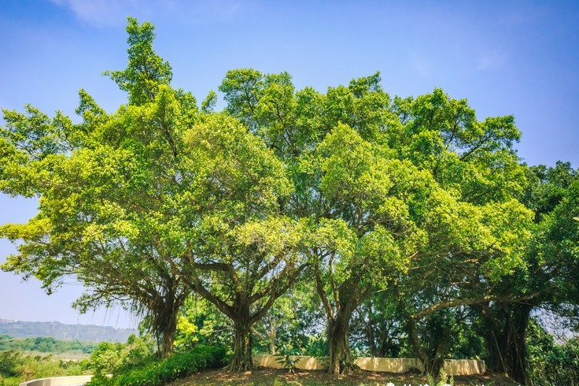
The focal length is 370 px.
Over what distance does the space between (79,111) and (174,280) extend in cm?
738

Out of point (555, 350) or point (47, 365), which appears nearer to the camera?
point (555, 350)

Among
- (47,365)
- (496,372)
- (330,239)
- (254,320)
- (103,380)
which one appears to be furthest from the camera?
(47,365)

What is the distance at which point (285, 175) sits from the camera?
1025cm

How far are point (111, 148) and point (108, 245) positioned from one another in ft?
12.0

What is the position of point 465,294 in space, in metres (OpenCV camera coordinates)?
(6.94, 3.99, 14.50)

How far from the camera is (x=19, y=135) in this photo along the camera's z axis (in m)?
11.8

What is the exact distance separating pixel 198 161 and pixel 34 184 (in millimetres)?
4306

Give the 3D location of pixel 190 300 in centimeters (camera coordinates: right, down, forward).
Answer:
(-475, 517, 1784)

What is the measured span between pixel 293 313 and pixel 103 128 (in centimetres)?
1558

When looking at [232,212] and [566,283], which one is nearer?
[232,212]

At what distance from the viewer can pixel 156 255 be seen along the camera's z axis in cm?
1177

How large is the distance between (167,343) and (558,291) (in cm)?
1480

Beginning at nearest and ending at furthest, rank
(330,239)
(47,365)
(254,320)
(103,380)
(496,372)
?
(330,239)
(103,380)
(254,320)
(496,372)
(47,365)

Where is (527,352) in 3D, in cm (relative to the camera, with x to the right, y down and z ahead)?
(1088, 728, 1672)

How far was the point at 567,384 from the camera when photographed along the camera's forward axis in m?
16.3

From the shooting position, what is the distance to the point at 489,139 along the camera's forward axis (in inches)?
468

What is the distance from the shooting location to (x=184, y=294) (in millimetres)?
16016

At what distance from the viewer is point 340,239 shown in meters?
8.75

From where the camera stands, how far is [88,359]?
16.0m

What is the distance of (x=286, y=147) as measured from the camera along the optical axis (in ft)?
39.9

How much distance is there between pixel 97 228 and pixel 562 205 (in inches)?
517

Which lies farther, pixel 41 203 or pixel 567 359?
pixel 567 359
